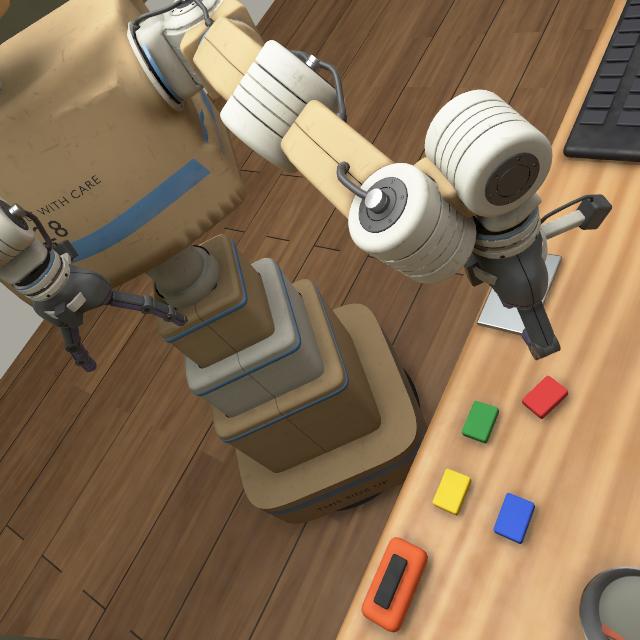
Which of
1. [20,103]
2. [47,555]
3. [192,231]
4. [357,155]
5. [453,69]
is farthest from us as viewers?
[453,69]

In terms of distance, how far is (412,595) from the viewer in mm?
674

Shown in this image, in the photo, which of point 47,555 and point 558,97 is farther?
point 558,97

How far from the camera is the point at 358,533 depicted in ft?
5.031

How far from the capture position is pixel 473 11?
2496 millimetres

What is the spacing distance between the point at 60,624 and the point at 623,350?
5.930 feet

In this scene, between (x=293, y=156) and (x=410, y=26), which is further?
(x=410, y=26)

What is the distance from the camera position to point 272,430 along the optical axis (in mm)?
1307

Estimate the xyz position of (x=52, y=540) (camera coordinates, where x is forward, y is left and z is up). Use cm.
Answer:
(192.7, 90.9, -74.9)

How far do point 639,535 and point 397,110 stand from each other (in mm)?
2056

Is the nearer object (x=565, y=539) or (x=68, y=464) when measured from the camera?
(x=565, y=539)

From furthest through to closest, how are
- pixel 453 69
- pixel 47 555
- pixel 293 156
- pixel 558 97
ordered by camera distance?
pixel 453 69, pixel 558 97, pixel 47 555, pixel 293 156

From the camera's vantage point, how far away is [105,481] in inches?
77.43

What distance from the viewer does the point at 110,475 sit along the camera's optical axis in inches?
77.62

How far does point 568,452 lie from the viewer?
0.700 meters

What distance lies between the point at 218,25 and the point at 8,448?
2.125 metres

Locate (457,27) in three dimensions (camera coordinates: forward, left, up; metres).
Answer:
(2.483, -0.602, 1.280)

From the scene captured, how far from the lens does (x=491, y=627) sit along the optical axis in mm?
639

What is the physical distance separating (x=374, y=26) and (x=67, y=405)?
221.8 cm

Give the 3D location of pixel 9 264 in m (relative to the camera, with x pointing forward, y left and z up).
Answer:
(0.612, 0.335, 0.060)

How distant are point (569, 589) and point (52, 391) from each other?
2.169m

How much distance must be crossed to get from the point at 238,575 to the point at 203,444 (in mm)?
444

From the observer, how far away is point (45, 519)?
1986 mm
